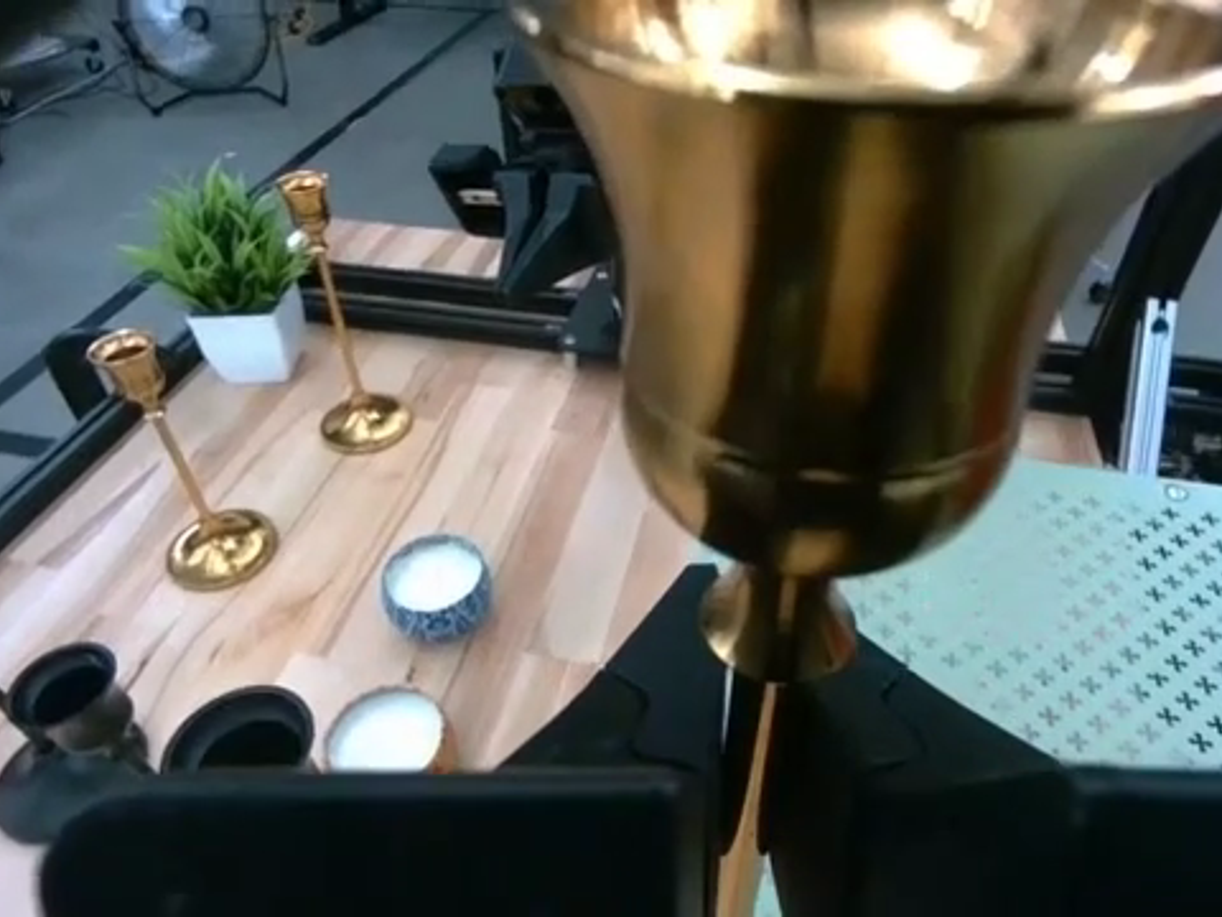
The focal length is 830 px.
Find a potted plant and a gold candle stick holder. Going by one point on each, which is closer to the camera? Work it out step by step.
Potted plant: pixel (225, 258), depth ≈ 61.6 cm
Gold candle stick holder: pixel (225, 546), depth ≈ 54.8 cm
Compare the depths: 54.8 < 61.6
Answer: gold candle stick holder
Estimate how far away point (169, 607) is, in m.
0.525
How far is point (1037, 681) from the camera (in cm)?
32.3
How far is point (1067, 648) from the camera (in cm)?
33.6
